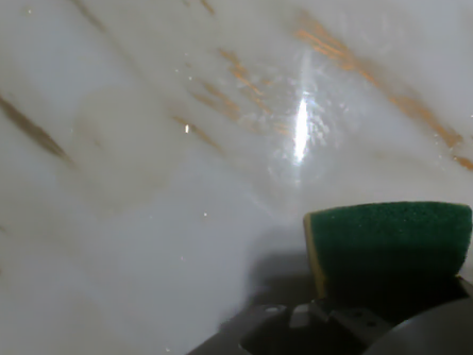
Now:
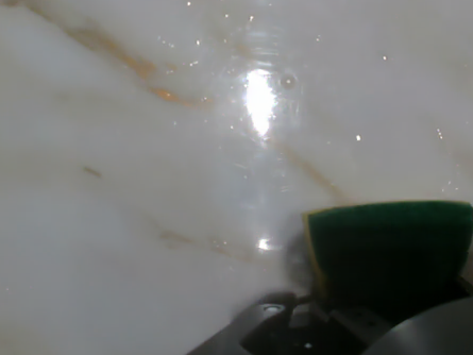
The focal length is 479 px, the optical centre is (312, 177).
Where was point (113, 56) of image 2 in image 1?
[427, 123]
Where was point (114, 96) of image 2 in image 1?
[422, 158]
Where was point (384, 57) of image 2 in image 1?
out of view
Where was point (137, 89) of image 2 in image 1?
[444, 155]
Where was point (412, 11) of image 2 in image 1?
out of view
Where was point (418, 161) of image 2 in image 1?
out of view
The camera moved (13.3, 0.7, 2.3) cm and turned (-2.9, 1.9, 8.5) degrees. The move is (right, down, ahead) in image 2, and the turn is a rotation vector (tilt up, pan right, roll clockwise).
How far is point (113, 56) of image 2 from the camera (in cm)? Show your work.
Same point in image 1: (427, 123)
Lens distortion: small
With the camera's turn undone = (427, 123) rotated by (2.9, -1.9, -8.5) degrees = (400, 84)
Disparity in x = 400 - 113 = 287 px
Pixels from centre = 400 - 312 = 88 px
Depth = (focal length * move right - pixels from centre * move ahead) / disparity = (479 * 13.3 - 88 * 2.3) / 287 = (6370.7 - 202.4) / 287 = 6168.3 / 287 = 21.5 cm
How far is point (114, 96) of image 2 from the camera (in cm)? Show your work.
Same point in image 1: (422, 158)
Lens distortion: small
With the camera's turn undone = (422, 158) rotated by (2.9, -1.9, -8.5) degrees = (400, 119)
Disparity in x = 400 - 114 = 286 px
Pixels from centre = 400 - 312 = 88 px
Depth = (focal length * move right - pixels from centre * move ahead) / disparity = (479 * 13.3 - 88 * 2.3) / 286 = (6370.7 - 202.4) / 286 = 6168.3 / 286 = 21.6 cm
